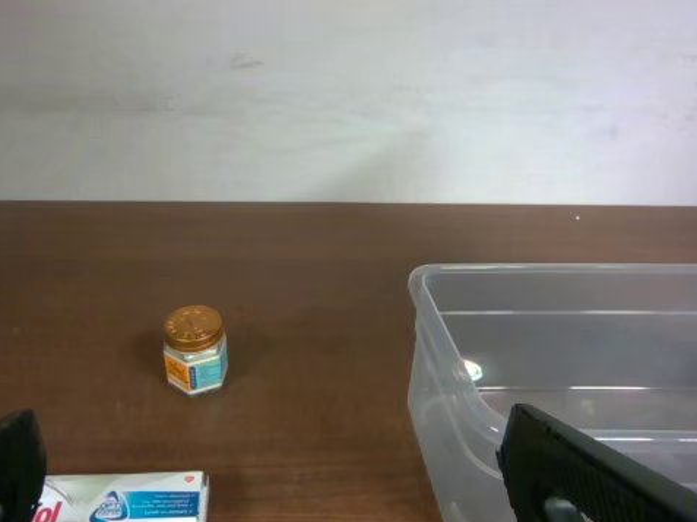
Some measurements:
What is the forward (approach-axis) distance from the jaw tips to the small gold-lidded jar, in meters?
0.193
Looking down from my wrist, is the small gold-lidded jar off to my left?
Yes.
